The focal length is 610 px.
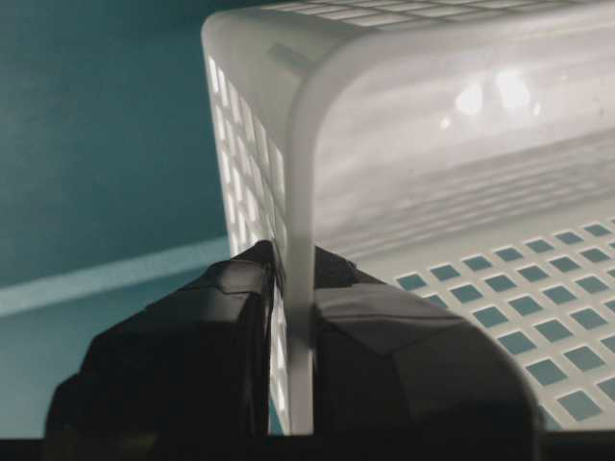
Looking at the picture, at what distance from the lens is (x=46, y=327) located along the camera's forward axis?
27.8 cm

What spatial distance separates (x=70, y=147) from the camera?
245mm

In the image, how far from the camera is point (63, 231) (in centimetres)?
26.0

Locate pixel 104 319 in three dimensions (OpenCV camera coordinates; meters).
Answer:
(-0.091, 0.044, 0.286)

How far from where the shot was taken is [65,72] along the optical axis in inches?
9.07

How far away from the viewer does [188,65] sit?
0.24m

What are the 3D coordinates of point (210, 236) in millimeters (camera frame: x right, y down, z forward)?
(-40, 5, 285)

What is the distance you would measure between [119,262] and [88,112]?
0.07 metres

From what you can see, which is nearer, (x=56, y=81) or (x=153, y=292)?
(x=56, y=81)

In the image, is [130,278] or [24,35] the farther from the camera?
[130,278]

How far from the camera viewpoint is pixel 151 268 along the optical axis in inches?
11.13

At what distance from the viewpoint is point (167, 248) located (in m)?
0.28

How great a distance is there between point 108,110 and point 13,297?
3.74 inches

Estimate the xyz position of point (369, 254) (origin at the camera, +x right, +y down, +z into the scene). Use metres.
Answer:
(0.031, 0.012, 0.259)

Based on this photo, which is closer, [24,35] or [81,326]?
[24,35]

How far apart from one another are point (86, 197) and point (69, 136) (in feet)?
0.09

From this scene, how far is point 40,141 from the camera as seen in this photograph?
0.24 metres

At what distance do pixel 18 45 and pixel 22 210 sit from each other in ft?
0.22

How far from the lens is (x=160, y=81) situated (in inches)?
9.61

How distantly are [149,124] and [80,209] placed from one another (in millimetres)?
48

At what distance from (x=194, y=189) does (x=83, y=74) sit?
0.222ft
